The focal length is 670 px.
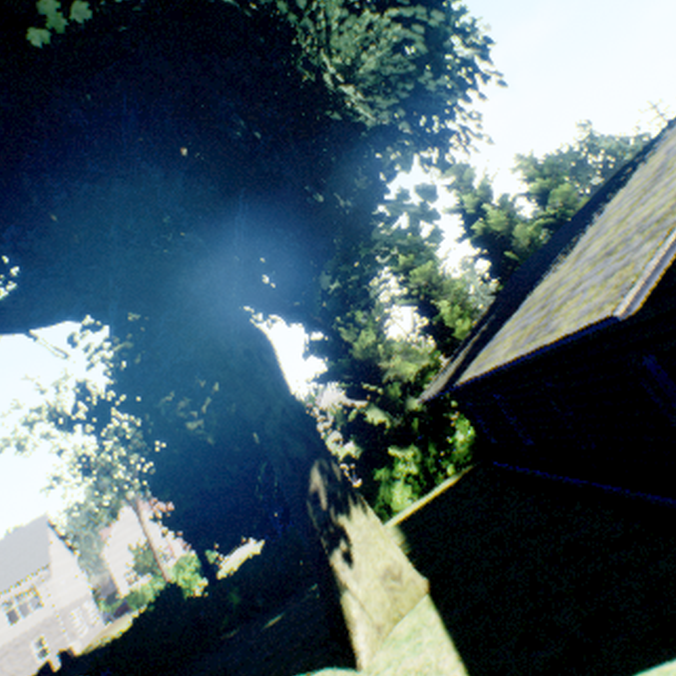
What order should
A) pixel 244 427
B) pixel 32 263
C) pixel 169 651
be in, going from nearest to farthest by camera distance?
pixel 32 263
pixel 169 651
pixel 244 427

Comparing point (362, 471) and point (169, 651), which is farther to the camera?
point (362, 471)

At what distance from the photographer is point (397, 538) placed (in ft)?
84.6

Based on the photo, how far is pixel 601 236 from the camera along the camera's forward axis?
37.6 feet

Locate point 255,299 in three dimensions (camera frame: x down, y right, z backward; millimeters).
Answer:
(-1432, -2727, -21952)

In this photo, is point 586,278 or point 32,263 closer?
point 586,278

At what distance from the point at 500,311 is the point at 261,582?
1630cm

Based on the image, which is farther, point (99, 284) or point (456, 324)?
point (456, 324)

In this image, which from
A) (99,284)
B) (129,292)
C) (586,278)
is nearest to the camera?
(586,278)

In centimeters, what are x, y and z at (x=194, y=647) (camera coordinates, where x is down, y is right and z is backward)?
(1190, -576, -2914)

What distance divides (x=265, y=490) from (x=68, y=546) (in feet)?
125

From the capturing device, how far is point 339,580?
16.0 meters

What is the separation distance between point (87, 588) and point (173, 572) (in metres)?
16.1

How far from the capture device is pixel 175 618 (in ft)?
95.6

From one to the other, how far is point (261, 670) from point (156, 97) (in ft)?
50.2

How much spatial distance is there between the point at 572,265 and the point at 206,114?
853 centimetres

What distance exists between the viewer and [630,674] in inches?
341

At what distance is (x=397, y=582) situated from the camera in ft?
54.4

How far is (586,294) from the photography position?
884cm

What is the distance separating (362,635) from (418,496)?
17206 mm

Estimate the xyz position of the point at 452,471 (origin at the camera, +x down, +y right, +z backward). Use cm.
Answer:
(566, 512, -3191)

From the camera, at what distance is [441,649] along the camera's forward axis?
13097mm

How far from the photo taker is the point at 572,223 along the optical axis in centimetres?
1900
